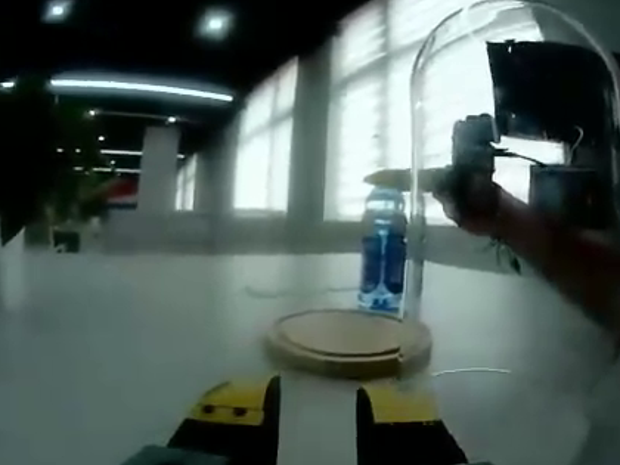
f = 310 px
<question>closest to cam between point (383, 33) and point (384, 355)? Reply in plain English.</question>
<answer>I'd say point (384, 355).</answer>
<question>If I drew a straight line from point (362, 135) to point (448, 352), how long would it be? Reply in plain English.</question>
<answer>Roughly 2.137 metres.</answer>
<question>Which is nearer to us in this shot, point (149, 242) or point (328, 36)? Reply in plain English.</question>
<answer>Point (149, 242) is closer.</answer>
<question>How far is point (362, 135) from me, looking through this camera? Reply in plain English.</question>
<answer>I'd estimate 2.234 metres.</answer>
<question>Order point (448, 352) and point (236, 263) by distance to the camera: which is closest? Reply in plain English.</question>
<answer>The closer one is point (448, 352).</answer>
